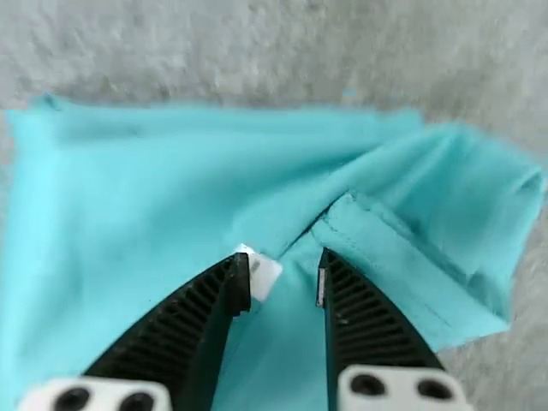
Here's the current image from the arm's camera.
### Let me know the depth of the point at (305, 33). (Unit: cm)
14.6cm

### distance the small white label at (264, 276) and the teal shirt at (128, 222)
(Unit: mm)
50mm

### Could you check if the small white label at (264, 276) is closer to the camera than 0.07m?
no

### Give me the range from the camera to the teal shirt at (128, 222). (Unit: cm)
13.3cm

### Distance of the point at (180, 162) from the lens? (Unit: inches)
5.1in

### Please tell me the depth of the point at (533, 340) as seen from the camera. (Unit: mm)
175mm

